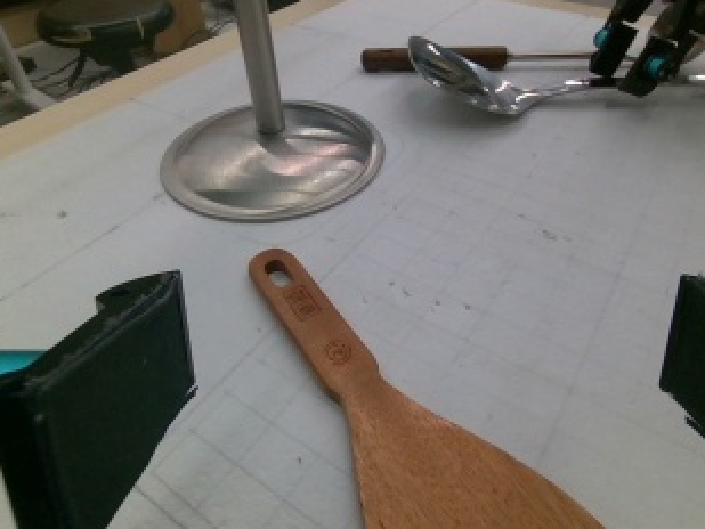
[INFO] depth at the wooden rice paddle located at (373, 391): 0.20 meters.
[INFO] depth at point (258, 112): 0.32 meters.
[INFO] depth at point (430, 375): 0.21 meters.
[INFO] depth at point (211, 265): 0.26 meters.
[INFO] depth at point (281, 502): 0.18 meters.
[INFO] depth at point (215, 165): 0.32 meters.
